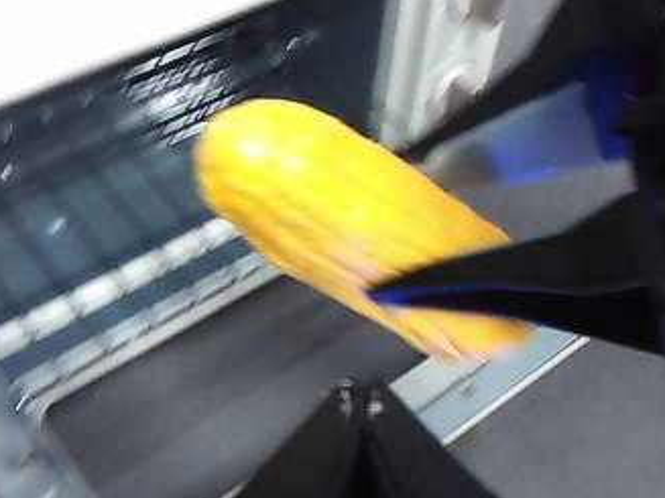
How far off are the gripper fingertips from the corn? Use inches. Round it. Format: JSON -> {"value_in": 6}
